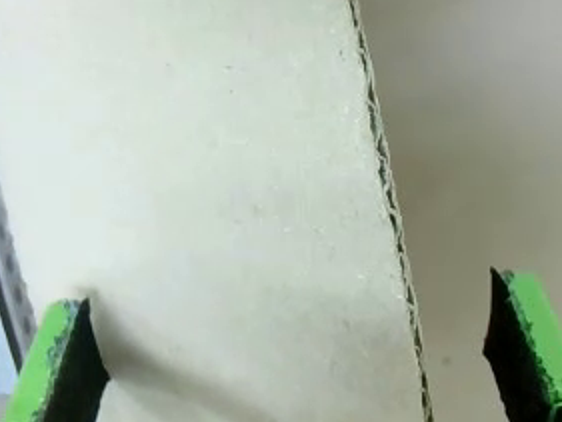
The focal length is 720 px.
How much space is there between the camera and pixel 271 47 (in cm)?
10.9

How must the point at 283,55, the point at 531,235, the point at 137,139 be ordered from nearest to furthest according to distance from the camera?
the point at 283,55 → the point at 137,139 → the point at 531,235

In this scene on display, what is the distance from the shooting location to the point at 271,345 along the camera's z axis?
12.5 cm

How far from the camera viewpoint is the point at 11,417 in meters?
0.115

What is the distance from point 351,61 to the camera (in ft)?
0.334

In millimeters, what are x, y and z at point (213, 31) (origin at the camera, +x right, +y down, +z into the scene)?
(-11, -29, 114)

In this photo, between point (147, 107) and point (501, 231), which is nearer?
point (147, 107)

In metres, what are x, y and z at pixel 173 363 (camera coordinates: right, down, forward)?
(-0.021, 0.030, 0.140)

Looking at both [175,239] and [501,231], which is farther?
[501,231]

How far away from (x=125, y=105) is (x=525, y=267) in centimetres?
18.7

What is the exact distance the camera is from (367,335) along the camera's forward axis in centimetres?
11.3

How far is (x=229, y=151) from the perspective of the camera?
119 millimetres

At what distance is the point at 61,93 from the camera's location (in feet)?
0.461

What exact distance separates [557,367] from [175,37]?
8.4cm

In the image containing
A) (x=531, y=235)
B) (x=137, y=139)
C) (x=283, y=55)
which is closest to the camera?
(x=283, y=55)

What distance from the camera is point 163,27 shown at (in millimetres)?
120

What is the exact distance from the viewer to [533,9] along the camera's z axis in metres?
0.244

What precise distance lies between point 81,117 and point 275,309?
0.177ft

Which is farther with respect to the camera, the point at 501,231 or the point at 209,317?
the point at 501,231

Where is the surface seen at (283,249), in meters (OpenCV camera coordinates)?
(0.000, 0.006, 0.118)

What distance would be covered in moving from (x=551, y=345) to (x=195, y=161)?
69 millimetres

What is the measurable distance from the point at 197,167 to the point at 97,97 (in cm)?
2.7

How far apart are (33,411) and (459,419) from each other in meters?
0.210
